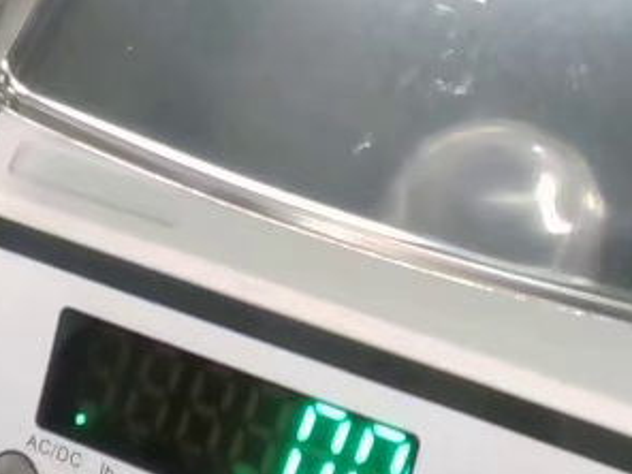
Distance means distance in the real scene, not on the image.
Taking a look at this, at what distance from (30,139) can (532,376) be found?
0.111 meters

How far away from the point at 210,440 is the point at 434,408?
45 mm

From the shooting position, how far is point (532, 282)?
8.28 inches

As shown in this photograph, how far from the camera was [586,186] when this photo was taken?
0.223 m

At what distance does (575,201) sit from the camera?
222mm

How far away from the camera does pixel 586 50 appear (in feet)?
0.769

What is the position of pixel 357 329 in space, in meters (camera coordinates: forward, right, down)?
(0.239, 0.008, 0.017)

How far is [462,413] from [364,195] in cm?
4.3

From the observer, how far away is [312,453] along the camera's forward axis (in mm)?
244

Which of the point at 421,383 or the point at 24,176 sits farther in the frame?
the point at 24,176

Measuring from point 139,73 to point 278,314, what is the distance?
53mm

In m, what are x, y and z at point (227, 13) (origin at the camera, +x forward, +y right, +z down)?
(0.249, -0.017, -0.043)

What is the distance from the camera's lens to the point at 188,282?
0.823 feet

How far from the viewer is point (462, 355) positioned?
0.764ft

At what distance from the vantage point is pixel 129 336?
256 mm

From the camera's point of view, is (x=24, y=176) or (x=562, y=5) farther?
(x=24, y=176)

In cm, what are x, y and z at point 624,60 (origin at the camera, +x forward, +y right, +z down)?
(23.2, 5.5, -3.1)

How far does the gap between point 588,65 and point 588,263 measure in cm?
3.9

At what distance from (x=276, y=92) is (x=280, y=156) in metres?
0.014

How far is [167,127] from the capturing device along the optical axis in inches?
9.46

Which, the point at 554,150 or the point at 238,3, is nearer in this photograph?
the point at 554,150
